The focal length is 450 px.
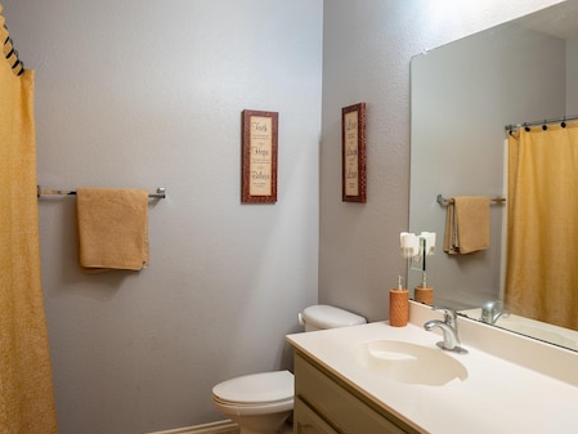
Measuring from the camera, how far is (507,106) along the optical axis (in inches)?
59.0

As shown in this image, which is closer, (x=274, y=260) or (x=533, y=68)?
(x=533, y=68)

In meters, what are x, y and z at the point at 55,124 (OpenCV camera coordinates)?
(-1.12, -0.45, 2.27)

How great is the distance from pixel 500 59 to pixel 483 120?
0.22 m

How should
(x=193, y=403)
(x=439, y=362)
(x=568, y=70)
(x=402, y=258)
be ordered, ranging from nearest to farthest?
(x=568, y=70), (x=439, y=362), (x=402, y=258), (x=193, y=403)

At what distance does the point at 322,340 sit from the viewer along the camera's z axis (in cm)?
171

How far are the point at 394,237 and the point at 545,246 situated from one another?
0.76m

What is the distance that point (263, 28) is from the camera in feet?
8.44

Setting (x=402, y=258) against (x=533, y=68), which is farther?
(x=402, y=258)

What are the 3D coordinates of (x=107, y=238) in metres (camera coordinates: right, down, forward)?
(-0.88, 0.10, 2.29)

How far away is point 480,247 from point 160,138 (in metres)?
1.68

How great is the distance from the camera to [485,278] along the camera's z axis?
5.30ft

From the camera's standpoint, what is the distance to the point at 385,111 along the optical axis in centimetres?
212

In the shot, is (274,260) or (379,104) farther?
(274,260)

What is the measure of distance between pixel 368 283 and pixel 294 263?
23.5 inches

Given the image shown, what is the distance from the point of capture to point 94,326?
2.38m

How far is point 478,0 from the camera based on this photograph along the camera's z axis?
1.61 metres

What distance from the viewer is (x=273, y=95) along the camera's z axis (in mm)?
2611

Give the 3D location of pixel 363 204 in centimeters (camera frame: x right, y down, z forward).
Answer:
(39, -7, 230)

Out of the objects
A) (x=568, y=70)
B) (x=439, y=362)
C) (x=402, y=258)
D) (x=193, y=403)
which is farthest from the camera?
(x=193, y=403)

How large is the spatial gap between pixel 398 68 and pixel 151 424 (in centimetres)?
220

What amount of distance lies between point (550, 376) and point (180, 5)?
2375 millimetres

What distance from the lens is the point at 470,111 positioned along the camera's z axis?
168 centimetres
